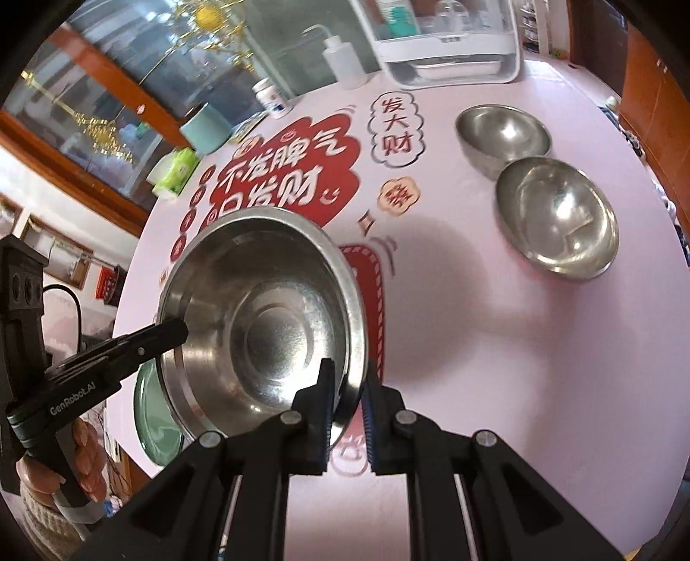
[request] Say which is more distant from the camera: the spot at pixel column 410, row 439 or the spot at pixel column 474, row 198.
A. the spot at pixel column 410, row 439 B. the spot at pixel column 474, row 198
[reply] B
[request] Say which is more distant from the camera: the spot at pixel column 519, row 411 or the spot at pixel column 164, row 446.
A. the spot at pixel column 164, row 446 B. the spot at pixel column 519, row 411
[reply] A
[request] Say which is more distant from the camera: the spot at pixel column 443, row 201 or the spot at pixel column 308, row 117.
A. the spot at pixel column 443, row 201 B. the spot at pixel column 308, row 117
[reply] B
